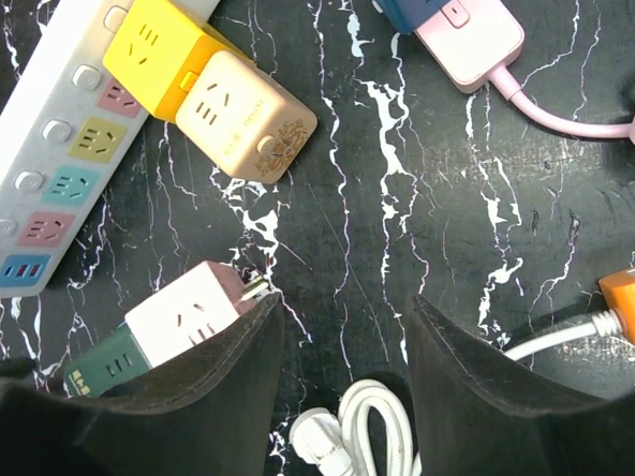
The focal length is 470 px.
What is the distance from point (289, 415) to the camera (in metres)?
0.34

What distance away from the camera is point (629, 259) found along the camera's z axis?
252 mm

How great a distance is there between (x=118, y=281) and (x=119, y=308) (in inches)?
0.86

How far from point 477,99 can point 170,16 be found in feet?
0.62

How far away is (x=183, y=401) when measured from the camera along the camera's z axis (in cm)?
6.7

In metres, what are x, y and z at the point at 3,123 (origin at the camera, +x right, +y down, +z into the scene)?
(-0.204, -0.075, 0.316)

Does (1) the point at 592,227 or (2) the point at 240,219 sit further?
(2) the point at 240,219

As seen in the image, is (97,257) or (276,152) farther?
(97,257)

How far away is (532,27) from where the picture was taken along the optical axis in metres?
0.27

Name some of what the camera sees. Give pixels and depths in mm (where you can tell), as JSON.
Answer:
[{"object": "white-pink cube", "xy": [182, 314]}, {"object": "socket", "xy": [70, 143], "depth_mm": 332}, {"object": "tan cube", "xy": [236, 116], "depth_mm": 272}, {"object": "yellow cube", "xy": [156, 46], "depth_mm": 283}, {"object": "pink bar", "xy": [472, 35], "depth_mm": 253}]

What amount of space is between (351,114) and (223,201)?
0.11m

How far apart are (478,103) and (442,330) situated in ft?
0.70

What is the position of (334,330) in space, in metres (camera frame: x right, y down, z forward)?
(0.012, 0.064, 0.320)

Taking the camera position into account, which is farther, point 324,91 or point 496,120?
point 324,91

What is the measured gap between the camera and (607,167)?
25.4cm

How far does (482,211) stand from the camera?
0.28 m

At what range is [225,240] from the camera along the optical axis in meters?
0.35

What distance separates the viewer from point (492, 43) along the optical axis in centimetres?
25.0
